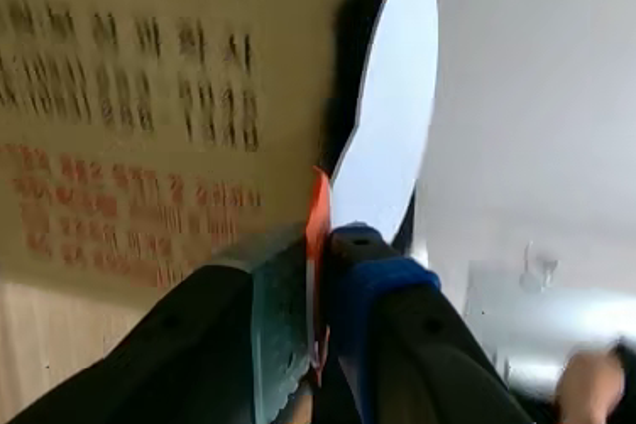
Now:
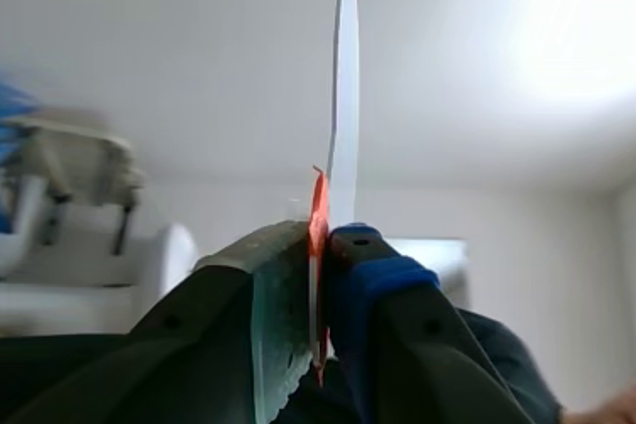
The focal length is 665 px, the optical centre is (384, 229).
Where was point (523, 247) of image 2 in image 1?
out of view
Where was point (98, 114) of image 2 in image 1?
hidden
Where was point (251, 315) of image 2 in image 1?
on the gripper
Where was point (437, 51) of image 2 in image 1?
out of view
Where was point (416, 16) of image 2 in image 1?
out of view
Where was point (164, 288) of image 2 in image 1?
hidden
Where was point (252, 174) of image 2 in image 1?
[491, 210]
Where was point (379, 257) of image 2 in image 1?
on the gripper
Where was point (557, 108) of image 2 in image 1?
out of view
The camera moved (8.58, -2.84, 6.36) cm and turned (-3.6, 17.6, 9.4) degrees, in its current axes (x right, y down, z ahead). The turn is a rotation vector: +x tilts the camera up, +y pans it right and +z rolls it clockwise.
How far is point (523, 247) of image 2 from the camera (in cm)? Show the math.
Match in image 1: out of view, so can't triangulate
Depth ~ 265.3 cm
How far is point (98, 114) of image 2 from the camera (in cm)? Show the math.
Match in image 1: hidden, so can't triangulate
Depth ~ 194.9 cm
